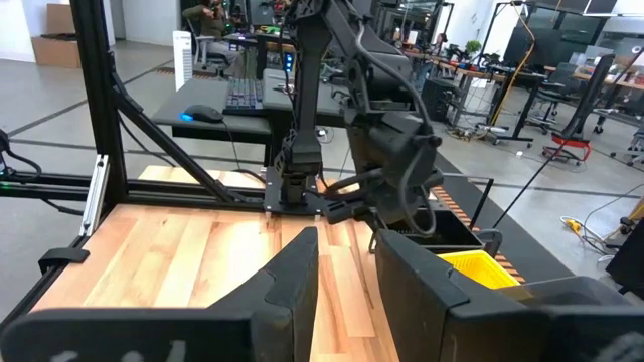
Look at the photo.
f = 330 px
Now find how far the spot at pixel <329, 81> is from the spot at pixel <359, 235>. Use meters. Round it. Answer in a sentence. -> From the spot at pixel <359, 235> to the spot at pixel <329, 81> it is 0.82 m.
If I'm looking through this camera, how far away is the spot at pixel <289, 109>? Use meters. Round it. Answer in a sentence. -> The distance between the lens and the spot at pixel <289, 109> is 1.02 m.
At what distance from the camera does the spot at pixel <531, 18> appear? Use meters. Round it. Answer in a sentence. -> From the viewpoint of this photo, the spot at pixel <531, 18> is 4.20 m away.
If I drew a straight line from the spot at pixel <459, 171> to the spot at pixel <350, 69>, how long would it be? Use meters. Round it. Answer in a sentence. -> Going straight from the spot at pixel <459, 171> to the spot at pixel <350, 69> covers 2.96 m.
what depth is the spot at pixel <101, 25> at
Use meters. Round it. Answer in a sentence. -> Seen from the camera, the spot at pixel <101, 25> lies at a depth of 0.51 m.
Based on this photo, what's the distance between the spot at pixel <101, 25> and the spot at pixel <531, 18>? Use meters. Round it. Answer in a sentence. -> The Euclidean distance from the spot at pixel <101, 25> to the spot at pixel <531, 18> measures 5.19 m.
